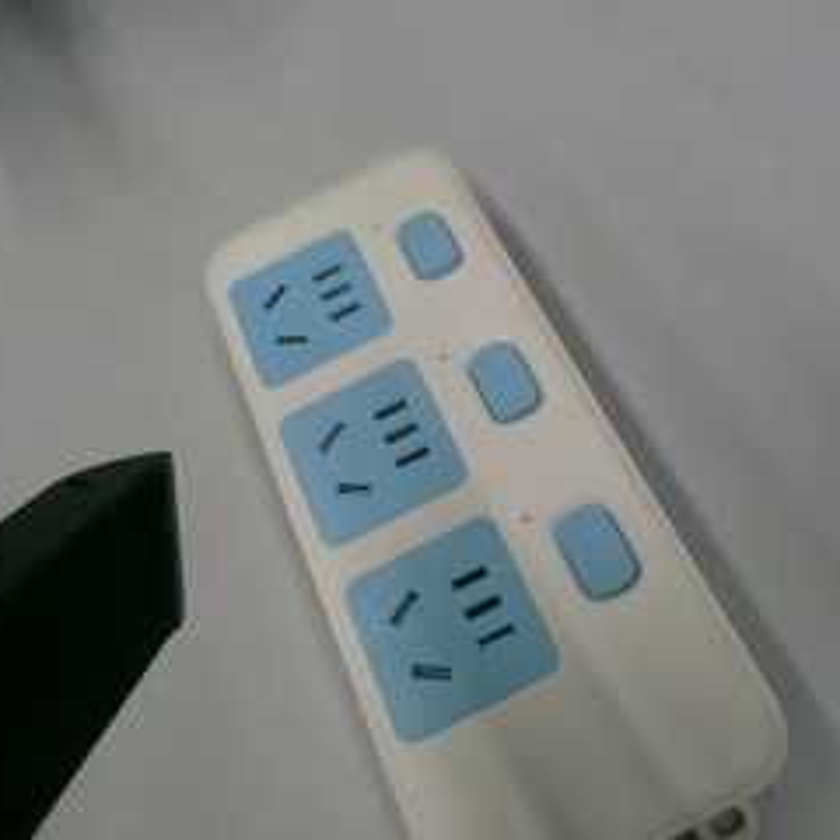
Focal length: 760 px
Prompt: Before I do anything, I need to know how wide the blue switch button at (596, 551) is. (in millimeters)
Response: About 11 mm

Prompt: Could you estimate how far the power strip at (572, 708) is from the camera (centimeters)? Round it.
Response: About 14 cm

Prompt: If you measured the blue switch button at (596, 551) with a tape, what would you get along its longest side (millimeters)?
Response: About 17 mm

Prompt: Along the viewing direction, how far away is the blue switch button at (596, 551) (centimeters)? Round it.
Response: About 15 cm

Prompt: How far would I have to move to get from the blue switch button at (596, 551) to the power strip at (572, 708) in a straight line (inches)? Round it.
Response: About 1 in

